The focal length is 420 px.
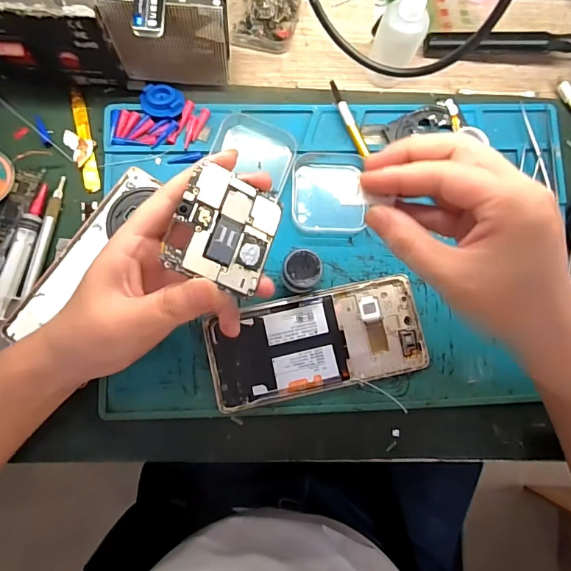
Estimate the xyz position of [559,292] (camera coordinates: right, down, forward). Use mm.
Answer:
(131, 3, 199)

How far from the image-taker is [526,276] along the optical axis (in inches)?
7.83

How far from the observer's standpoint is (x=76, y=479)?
1188 mm

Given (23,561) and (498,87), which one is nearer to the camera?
(498,87)

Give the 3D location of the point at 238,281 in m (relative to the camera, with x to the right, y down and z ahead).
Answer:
(-0.027, -0.002, 0.238)

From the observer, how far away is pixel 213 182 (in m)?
0.240

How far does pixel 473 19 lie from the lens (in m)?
0.374

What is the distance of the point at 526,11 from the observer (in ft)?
1.251

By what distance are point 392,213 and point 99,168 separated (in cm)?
23.9

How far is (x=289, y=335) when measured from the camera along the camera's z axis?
32.0cm

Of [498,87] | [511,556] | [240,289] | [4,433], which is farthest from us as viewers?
[511,556]

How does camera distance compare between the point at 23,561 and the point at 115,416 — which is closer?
the point at 115,416

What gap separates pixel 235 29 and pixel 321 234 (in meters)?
0.195

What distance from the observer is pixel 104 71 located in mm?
318

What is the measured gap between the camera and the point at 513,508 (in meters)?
1.045

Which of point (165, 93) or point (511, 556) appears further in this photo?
point (511, 556)

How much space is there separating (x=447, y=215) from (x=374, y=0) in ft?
0.809

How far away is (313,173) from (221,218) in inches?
5.05

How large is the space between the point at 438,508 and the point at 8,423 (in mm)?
516

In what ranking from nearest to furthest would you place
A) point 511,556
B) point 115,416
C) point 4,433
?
1. point 4,433
2. point 115,416
3. point 511,556

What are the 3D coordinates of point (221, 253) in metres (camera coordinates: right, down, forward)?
(-0.036, -0.018, 0.236)

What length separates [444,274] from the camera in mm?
215

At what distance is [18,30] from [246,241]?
0.687 ft
